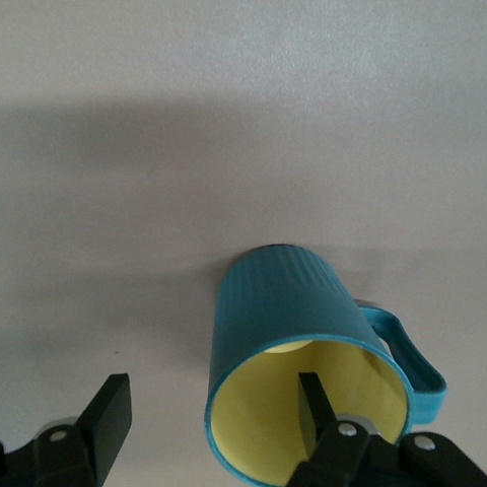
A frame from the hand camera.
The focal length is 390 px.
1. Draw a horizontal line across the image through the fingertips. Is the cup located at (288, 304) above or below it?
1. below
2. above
2
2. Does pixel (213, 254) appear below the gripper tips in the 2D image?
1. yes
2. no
2
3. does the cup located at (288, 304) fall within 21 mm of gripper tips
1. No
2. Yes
1
